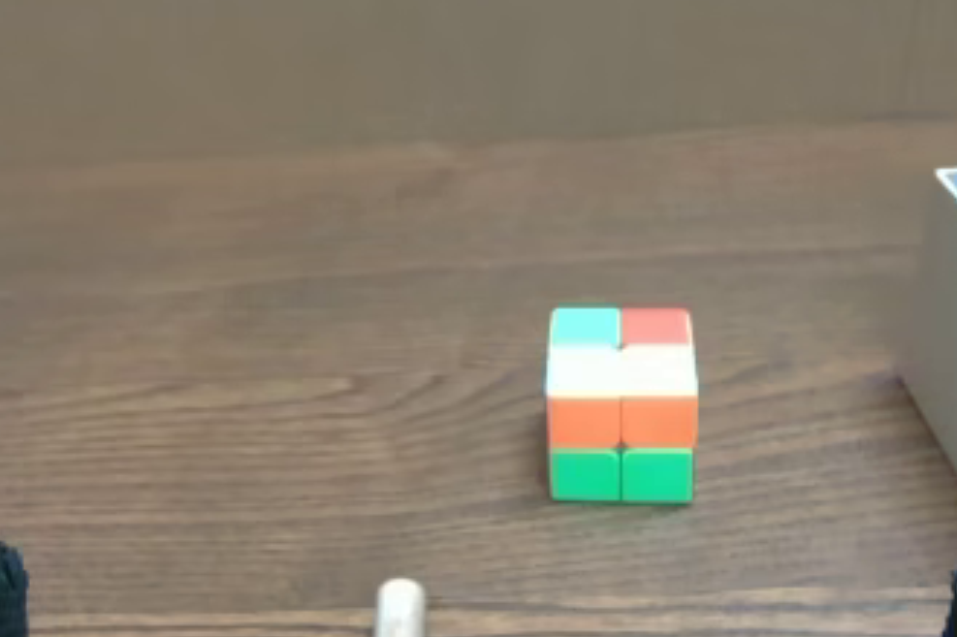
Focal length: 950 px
Q: Width across the colour cube, please. Answer in a sentence.
A: The colour cube has a width of 1.9 in.
